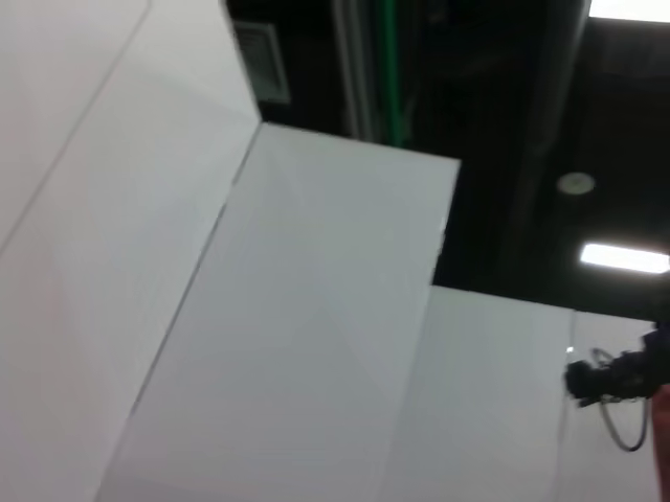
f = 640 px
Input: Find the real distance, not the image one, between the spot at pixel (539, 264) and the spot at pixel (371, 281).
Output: 3.997 metres
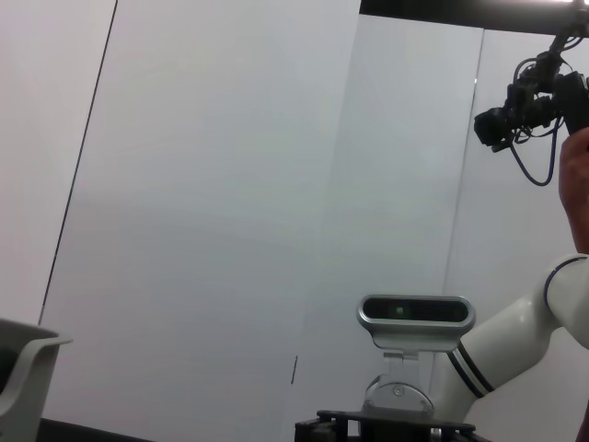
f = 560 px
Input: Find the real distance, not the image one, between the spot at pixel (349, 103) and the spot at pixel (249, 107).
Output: 0.495 metres
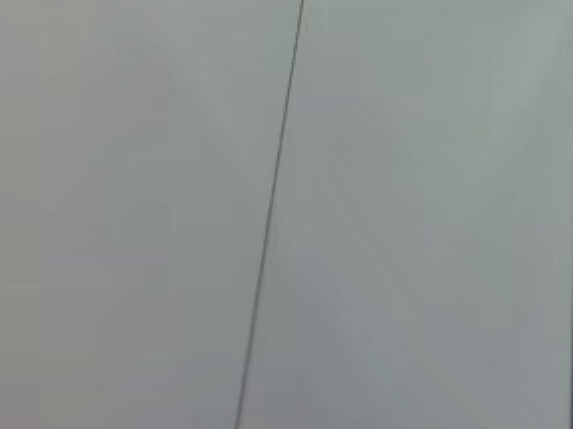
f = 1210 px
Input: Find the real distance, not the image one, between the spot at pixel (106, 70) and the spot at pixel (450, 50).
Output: 0.409 metres
